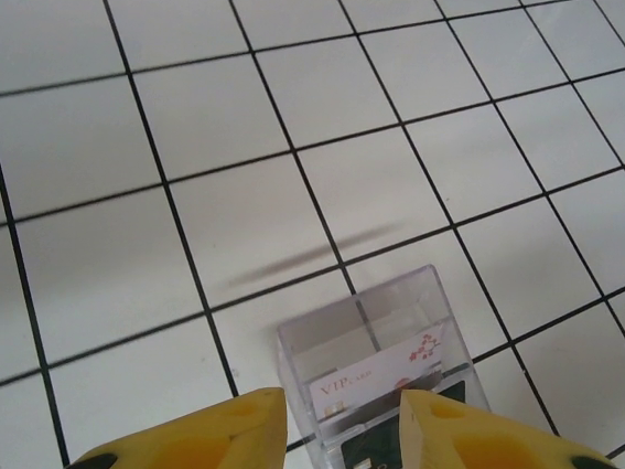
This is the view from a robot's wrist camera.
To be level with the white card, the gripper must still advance 12 cm.
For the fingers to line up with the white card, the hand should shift 2 cm right.
